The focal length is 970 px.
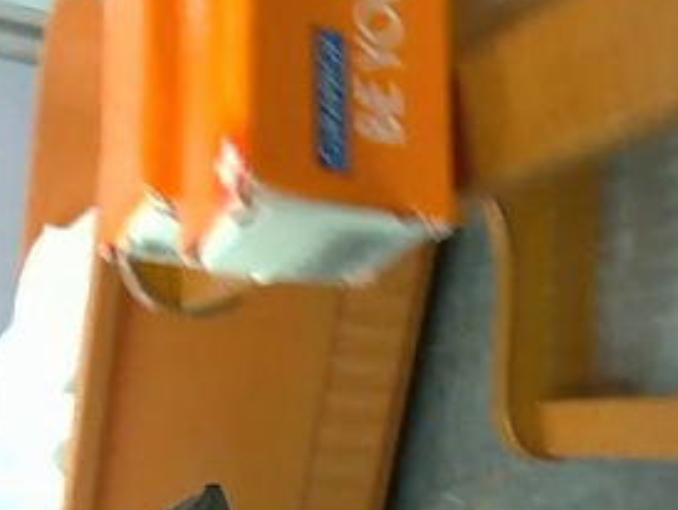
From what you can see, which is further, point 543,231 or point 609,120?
point 543,231

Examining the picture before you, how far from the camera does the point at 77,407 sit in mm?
398

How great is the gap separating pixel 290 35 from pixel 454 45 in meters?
0.027

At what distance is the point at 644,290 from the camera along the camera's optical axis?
339mm

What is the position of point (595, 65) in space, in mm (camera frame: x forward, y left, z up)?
(124, -33, 24)

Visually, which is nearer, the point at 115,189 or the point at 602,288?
the point at 115,189

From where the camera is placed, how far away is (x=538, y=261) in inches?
13.96

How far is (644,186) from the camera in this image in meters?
0.346

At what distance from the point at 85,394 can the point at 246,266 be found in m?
0.256

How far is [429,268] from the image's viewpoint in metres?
0.469

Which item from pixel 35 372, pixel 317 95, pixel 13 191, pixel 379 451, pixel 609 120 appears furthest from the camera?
pixel 13 191

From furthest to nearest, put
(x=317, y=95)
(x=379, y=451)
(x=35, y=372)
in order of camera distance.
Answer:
(x=35, y=372) → (x=379, y=451) → (x=317, y=95)

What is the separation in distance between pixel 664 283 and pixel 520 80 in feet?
0.698

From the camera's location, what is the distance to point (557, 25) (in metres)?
0.132

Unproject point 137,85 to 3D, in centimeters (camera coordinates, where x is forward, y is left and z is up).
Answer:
(19.2, 3.6, 3.0)

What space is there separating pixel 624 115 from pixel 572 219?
251 millimetres

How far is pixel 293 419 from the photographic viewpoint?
44.3 centimetres

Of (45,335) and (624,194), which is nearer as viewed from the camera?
(624,194)

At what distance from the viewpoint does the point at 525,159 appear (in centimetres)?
13.7

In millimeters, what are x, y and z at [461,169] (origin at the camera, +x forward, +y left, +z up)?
(153, -19, 13)

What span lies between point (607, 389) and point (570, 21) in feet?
0.793

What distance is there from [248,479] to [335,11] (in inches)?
12.70

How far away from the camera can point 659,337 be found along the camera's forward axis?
0.327 metres
